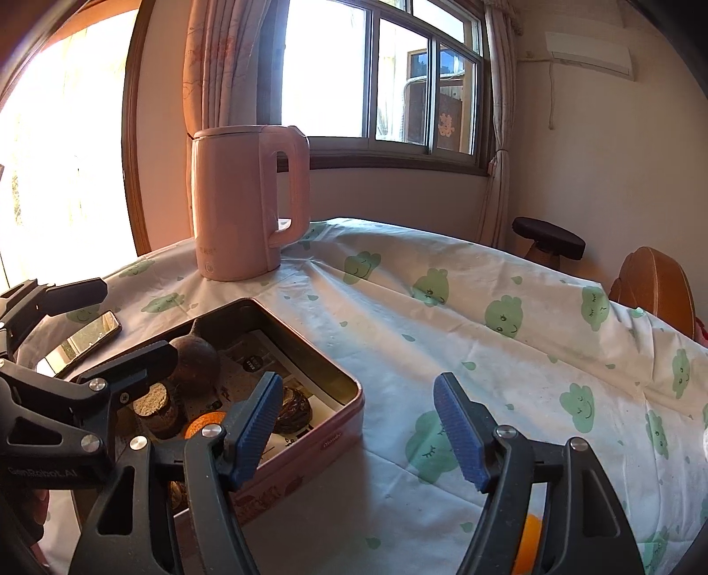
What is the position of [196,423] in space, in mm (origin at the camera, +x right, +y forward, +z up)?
(-97, 132, -72)

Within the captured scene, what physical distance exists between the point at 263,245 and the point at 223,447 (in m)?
0.328

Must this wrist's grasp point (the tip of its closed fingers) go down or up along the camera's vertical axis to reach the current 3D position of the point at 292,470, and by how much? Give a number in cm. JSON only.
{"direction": "down", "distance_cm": 5.1}

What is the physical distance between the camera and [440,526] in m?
0.112

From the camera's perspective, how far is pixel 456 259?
315 mm

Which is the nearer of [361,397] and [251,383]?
[361,397]

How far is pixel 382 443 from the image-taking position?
0.165m

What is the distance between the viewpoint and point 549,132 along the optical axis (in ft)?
4.884

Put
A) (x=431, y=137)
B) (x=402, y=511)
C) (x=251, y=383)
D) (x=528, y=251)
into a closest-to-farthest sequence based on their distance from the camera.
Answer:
(x=402, y=511)
(x=251, y=383)
(x=431, y=137)
(x=528, y=251)

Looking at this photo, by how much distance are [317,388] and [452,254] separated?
0.227 m

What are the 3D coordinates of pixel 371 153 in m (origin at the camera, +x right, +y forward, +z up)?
(0.071, 1.232, 0.769)

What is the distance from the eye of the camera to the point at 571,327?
0.764ft

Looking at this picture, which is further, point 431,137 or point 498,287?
point 431,137

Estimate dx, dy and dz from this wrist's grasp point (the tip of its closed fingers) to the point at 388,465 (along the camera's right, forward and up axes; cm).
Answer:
(1.9, 2.2, -6.6)

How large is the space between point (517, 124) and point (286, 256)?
97.32 inches

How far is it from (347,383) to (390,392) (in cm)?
5.5

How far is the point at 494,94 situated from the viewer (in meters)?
1.419

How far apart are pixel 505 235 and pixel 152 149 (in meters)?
2.465

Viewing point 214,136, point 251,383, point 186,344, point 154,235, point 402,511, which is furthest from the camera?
point 154,235

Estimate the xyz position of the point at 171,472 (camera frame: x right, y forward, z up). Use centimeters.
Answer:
(-5.8, 5.8, -5.3)

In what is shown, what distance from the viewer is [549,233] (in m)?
1.465

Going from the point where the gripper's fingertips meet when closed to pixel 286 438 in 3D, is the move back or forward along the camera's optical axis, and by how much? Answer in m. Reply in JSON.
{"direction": "forward", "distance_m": 0.033}

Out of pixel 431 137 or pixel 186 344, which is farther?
pixel 431 137

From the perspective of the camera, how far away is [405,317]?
11.16 inches

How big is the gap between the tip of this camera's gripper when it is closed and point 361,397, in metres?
0.023

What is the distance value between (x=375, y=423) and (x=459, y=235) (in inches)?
80.54

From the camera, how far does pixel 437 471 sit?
0.477 ft
